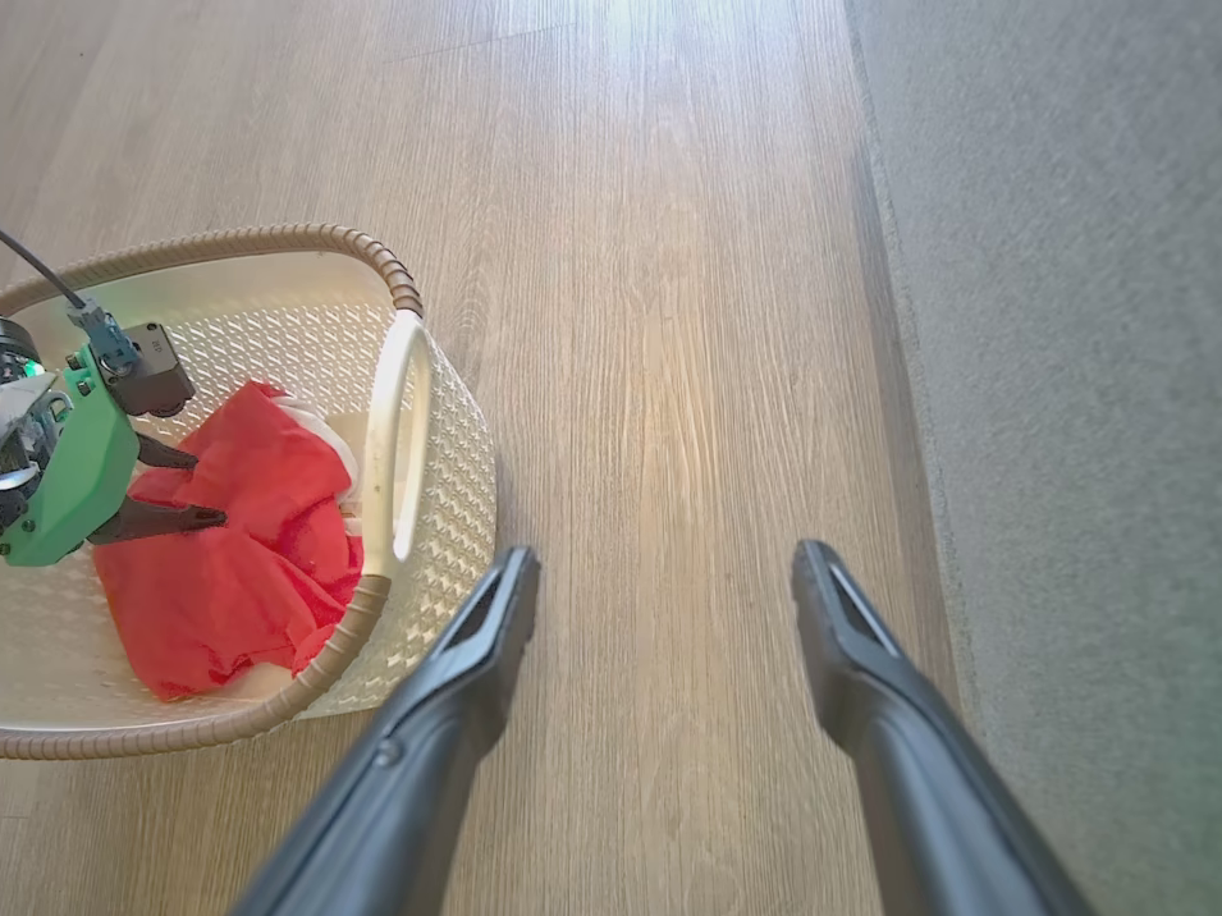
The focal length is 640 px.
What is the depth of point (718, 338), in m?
0.431
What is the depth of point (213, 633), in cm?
35.7
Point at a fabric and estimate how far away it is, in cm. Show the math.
Location: (229, 596)
Opposite edges: (128, 653), (345, 464)
Size in pixels = √((345 − 128)² + (653 − 464)²) = 288 px
Actual size ≈ 16.1 cm
Depth = focal length × actual size / size in pixels = 640 × 16.1 / 288 = 35.8 cm
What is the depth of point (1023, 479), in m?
0.163
